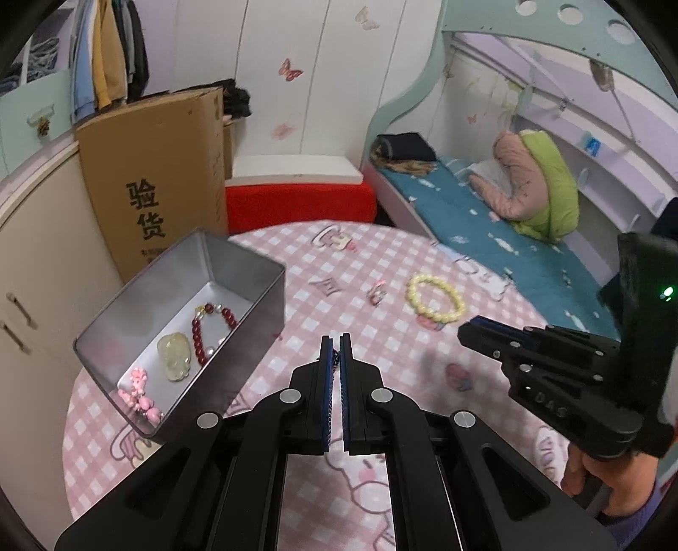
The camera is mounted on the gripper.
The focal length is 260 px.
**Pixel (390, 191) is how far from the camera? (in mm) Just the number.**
1218

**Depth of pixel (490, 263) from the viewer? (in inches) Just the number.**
33.9

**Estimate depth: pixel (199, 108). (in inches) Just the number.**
19.7

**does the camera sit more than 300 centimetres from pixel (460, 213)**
no

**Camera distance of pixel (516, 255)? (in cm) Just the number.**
96.1

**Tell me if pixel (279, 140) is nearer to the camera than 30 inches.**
no

